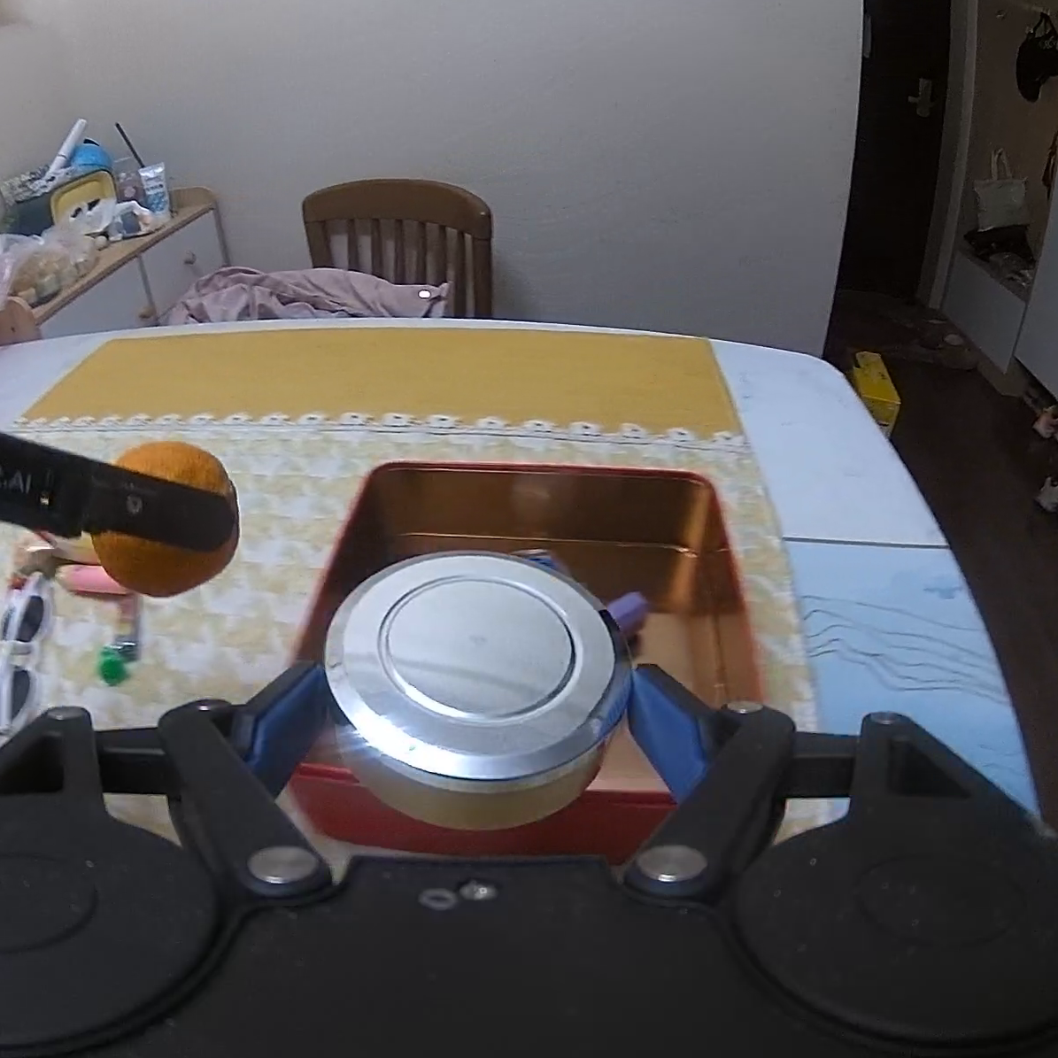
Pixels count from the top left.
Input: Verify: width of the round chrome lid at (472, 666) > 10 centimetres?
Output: nope
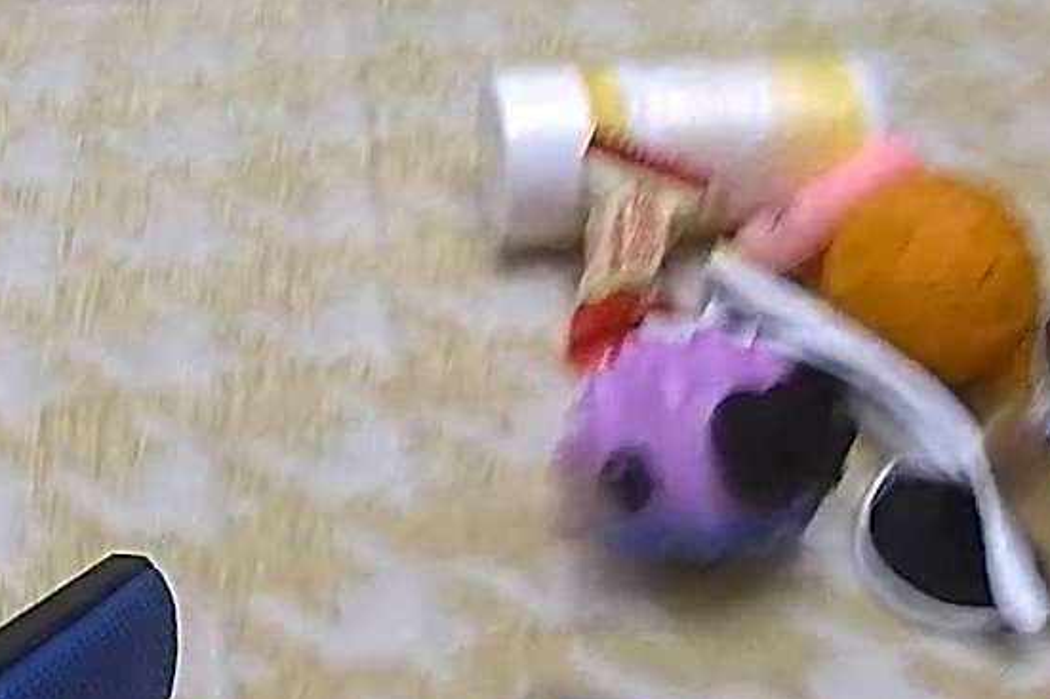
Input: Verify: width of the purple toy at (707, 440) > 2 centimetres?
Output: yep
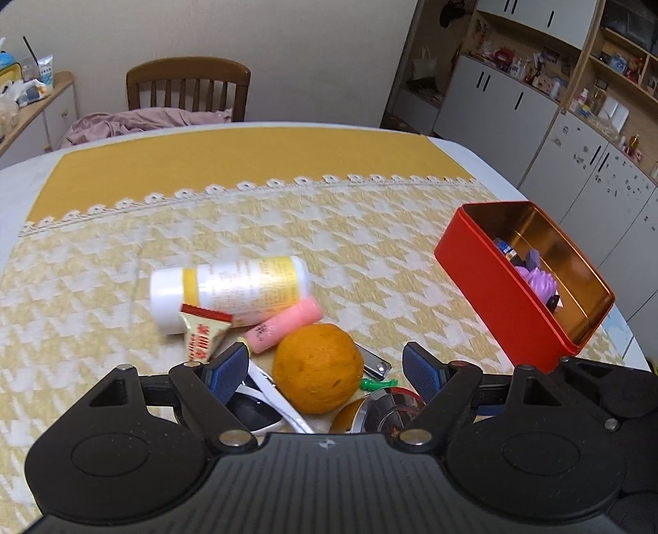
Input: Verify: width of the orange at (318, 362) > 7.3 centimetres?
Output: nope
